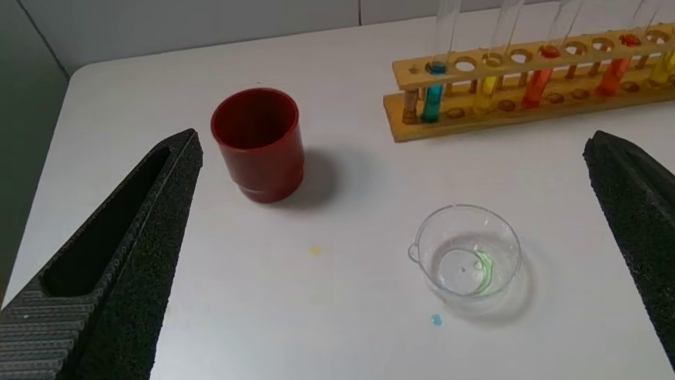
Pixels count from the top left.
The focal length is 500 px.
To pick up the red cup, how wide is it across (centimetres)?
7.2 centimetres

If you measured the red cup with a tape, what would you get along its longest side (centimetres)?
11.1 centimetres

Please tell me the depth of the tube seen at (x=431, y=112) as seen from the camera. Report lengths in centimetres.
53.7 centimetres

